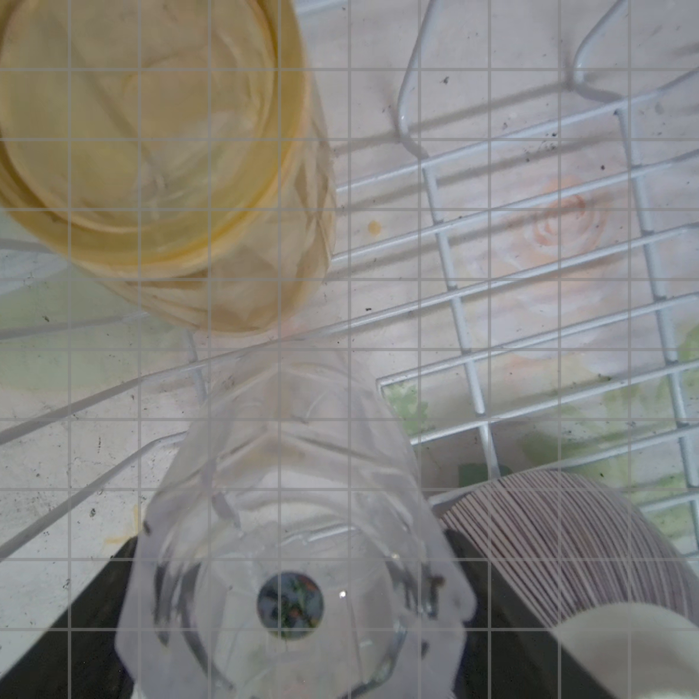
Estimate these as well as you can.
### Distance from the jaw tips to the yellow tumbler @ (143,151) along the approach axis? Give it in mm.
About 15 millimetres, forward only.

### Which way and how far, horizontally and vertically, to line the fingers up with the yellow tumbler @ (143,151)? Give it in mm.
Just 26 millimetres left and 84 millimetres up.

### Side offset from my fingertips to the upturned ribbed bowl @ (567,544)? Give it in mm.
I'd say 91 millimetres right.

